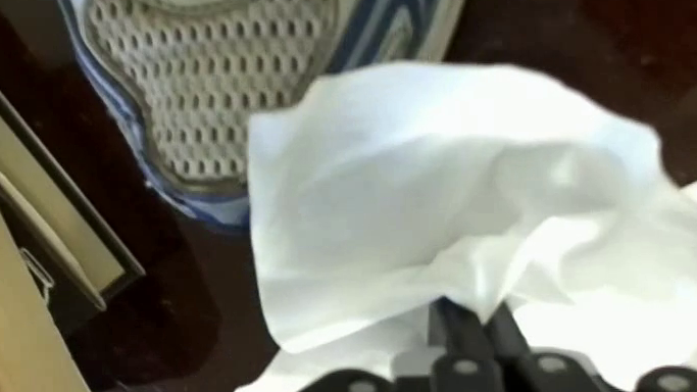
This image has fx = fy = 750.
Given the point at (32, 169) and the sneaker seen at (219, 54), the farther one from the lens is the point at (32, 169).
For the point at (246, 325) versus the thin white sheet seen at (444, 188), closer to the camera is the thin white sheet seen at (444, 188).
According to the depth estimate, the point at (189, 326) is 26.2 cm from the camera.
